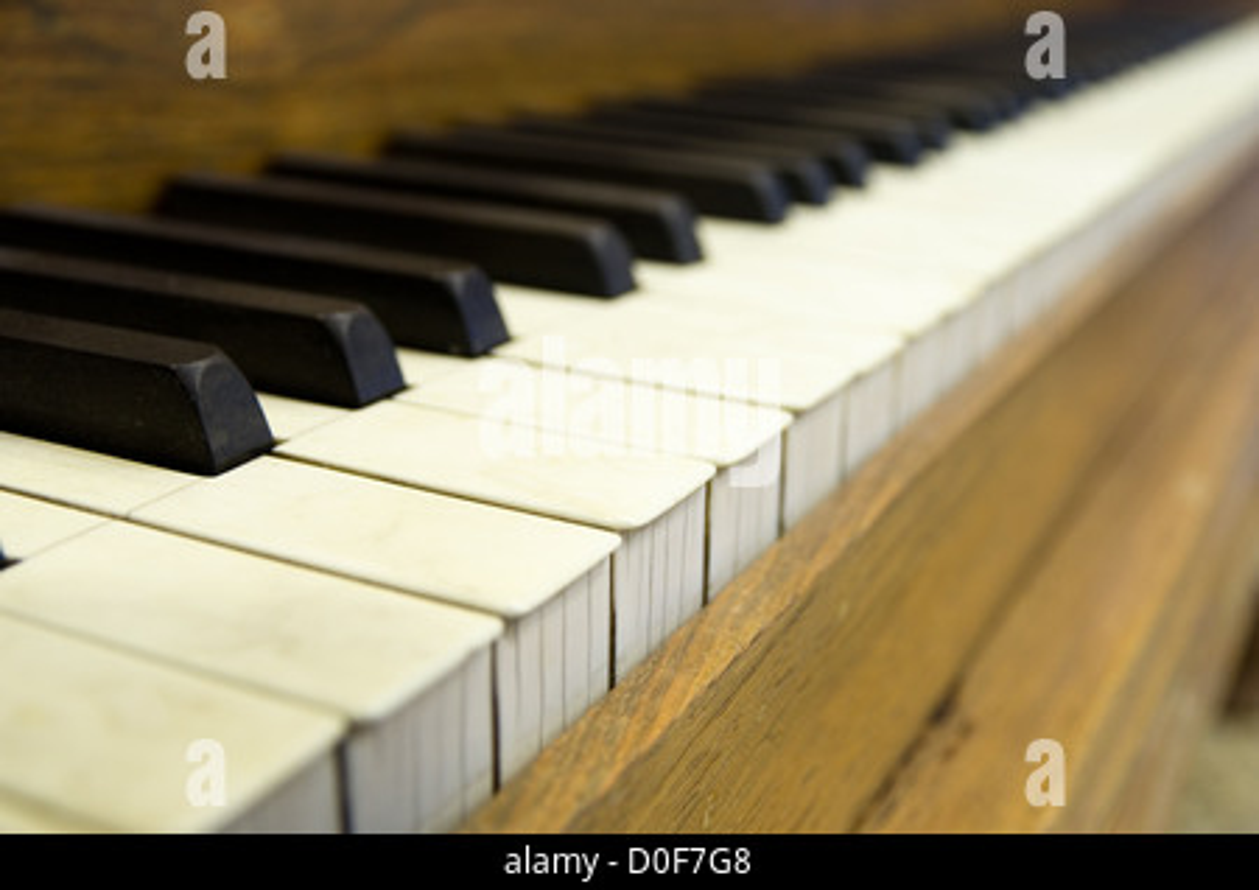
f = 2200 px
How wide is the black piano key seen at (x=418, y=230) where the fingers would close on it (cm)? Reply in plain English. The span of the black piano key seen at (x=418, y=230) from edge to edge is 0.9 cm.
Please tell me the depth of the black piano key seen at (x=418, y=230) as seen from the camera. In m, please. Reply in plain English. The z-distance from the camera to the black piano key seen at (x=418, y=230) is 0.383 m.
